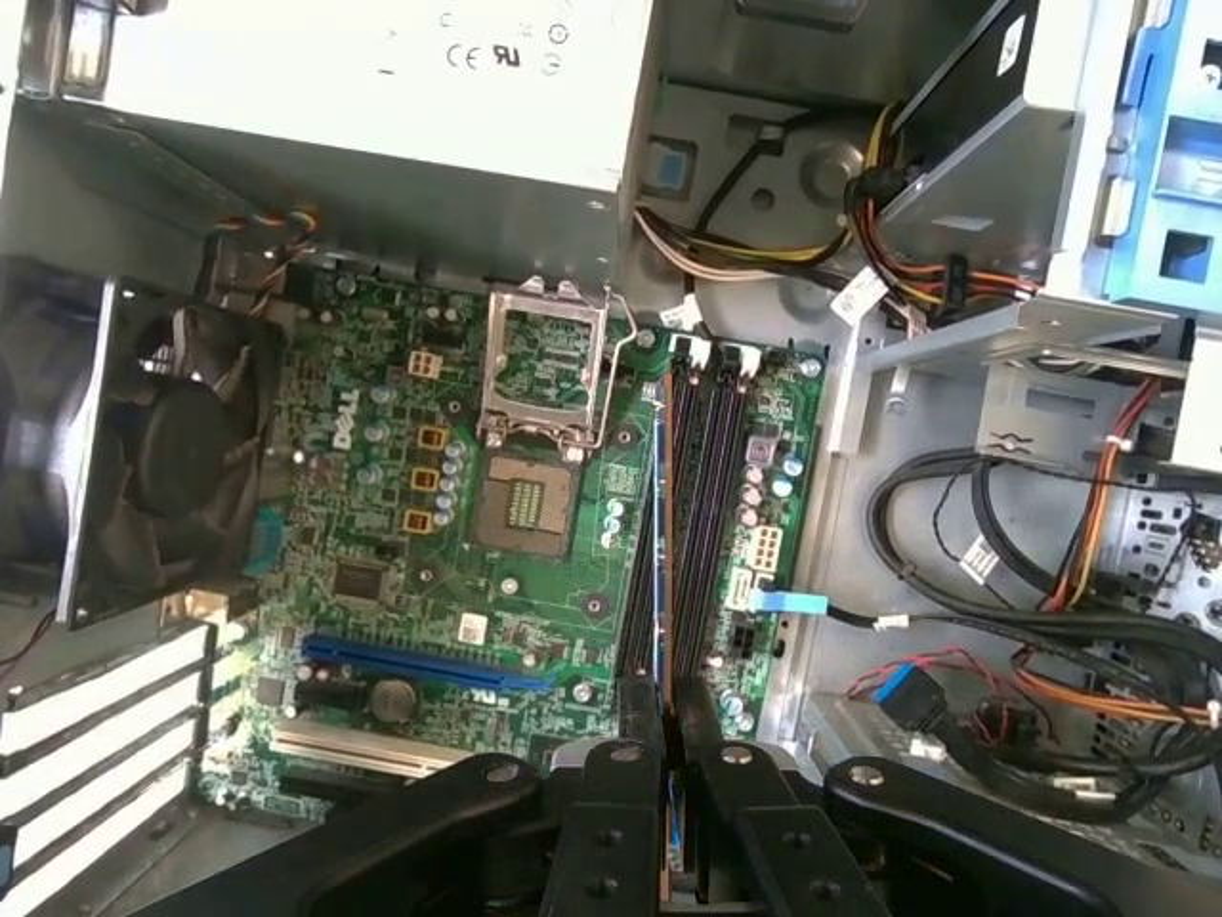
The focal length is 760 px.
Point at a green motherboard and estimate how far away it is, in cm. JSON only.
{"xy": [443, 554], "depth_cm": 33.1}
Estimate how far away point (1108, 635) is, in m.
0.293
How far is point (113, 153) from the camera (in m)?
0.210
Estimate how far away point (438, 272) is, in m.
0.332
